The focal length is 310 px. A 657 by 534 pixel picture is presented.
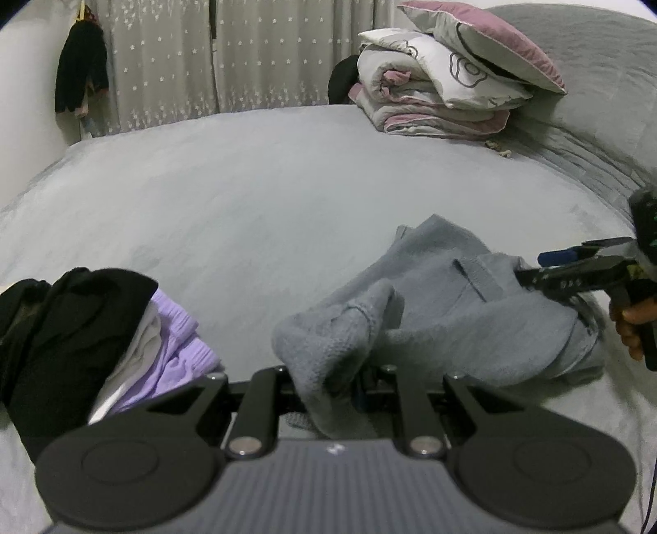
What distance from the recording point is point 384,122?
924mm

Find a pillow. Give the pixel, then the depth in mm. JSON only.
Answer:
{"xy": [448, 78], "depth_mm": 741}

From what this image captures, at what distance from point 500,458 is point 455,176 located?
0.659 m

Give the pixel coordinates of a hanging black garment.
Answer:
(80, 78)

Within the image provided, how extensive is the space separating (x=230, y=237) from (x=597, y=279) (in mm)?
434

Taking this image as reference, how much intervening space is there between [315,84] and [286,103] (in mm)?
273

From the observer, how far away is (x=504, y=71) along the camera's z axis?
69.2 centimetres

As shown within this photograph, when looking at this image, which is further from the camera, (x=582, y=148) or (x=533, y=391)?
(x=582, y=148)

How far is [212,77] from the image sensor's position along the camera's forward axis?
178.4 cm

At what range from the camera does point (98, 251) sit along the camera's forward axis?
1.214 ft

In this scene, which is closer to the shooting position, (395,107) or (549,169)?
(549,169)

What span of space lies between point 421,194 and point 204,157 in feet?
1.784

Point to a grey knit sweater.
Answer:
[452, 304]

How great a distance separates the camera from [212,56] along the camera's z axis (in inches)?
66.27

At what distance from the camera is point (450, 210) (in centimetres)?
47.7

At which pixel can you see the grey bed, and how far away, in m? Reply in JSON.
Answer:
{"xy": [246, 197], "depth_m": 0.491}

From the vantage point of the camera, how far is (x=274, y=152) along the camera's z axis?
697 mm

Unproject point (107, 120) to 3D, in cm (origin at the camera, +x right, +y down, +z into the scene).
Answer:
(-183.5, -132.4, 167.6)

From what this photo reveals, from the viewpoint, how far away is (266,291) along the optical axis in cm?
31.7

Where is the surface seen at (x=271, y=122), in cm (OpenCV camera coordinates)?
(-23.7, -60.0, 100.1)

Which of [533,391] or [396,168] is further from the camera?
[396,168]
